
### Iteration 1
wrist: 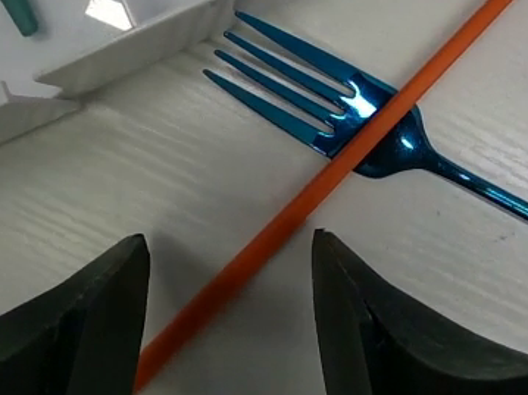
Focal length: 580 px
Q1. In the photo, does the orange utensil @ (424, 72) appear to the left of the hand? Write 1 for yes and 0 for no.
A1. 0

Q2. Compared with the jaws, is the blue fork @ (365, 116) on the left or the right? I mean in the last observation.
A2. Right

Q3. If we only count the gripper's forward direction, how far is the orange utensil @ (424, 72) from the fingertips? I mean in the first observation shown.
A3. 32 mm


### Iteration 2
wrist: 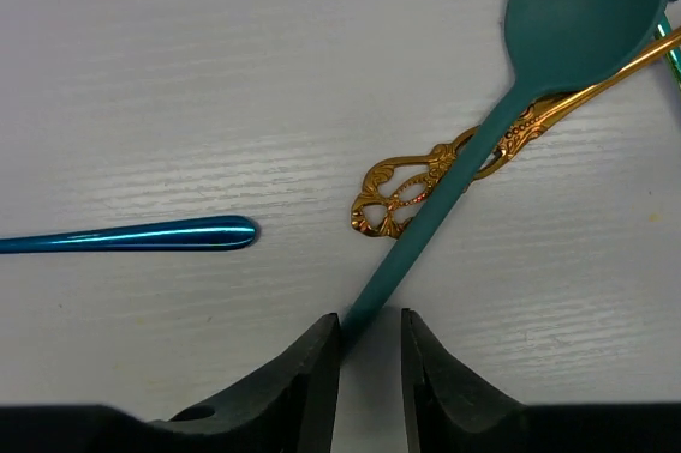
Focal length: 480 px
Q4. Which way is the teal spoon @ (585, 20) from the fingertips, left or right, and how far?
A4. Right 66 mm


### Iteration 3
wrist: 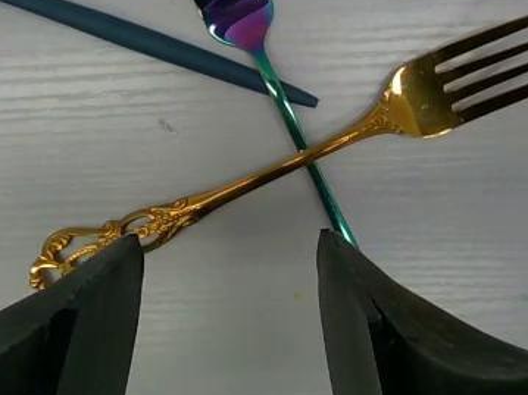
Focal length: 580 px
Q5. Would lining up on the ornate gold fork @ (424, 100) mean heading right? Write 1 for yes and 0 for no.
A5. 1


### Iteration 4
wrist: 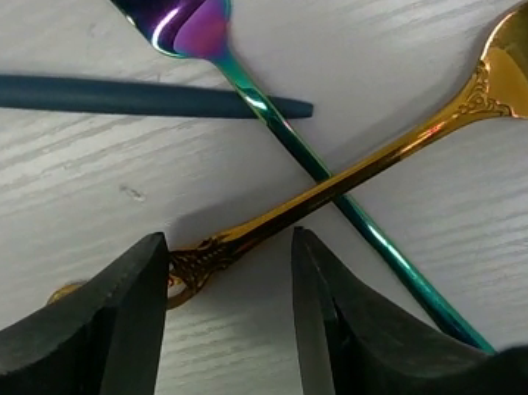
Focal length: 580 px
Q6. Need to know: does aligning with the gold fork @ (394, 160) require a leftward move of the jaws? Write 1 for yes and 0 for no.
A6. 0

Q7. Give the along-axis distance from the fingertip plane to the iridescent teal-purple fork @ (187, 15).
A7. 42 mm

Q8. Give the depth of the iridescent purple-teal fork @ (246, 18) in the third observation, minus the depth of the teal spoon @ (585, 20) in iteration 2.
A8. 54 mm

